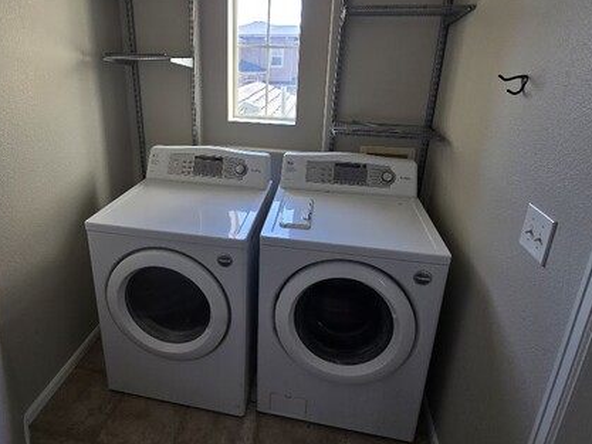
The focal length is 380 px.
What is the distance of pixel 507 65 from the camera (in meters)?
1.25

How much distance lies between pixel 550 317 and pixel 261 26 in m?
1.82

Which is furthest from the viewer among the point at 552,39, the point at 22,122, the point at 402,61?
the point at 402,61

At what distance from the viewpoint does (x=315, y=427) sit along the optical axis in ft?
5.77

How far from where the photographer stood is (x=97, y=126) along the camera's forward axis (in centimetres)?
180

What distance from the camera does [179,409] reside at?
175 centimetres

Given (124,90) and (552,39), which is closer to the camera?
(552,39)

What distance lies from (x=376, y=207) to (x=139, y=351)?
1.21 meters

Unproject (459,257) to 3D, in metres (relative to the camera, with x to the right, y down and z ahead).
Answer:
(0.61, 0.12, 1.59)

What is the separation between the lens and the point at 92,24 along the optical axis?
1650 millimetres

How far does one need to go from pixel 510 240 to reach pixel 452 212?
510 mm

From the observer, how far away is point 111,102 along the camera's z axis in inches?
74.9

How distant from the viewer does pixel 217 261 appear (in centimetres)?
142

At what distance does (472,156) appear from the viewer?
1.51m

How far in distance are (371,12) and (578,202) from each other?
1.32 meters

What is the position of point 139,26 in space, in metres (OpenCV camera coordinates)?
(-0.87, -1.09, 1.91)

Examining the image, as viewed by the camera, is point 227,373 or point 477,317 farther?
point 227,373

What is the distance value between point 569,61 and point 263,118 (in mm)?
1522

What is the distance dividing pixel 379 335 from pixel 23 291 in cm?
145

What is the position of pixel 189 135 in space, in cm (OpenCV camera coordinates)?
(-64, -52, 215)

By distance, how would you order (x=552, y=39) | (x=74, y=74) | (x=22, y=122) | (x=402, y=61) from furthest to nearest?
(x=402, y=61), (x=74, y=74), (x=22, y=122), (x=552, y=39)

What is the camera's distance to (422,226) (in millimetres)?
1603

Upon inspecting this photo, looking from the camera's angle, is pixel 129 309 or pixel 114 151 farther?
pixel 114 151
